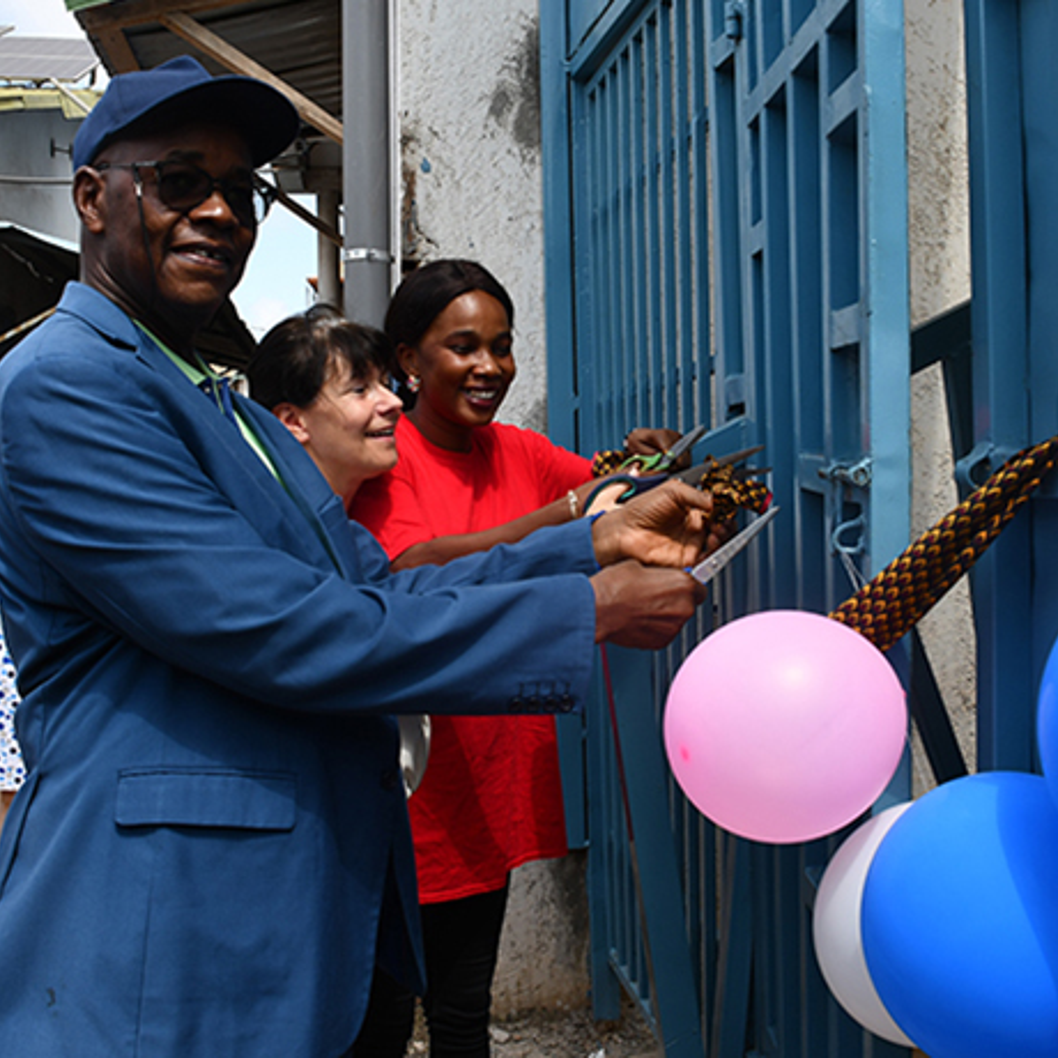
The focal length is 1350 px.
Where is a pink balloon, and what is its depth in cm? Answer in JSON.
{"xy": [785, 725], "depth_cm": 116.5}
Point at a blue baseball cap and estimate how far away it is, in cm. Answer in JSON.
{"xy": [187, 106], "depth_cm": 138.6}
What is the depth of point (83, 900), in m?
1.274
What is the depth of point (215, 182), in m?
1.412
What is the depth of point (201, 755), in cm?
130.9
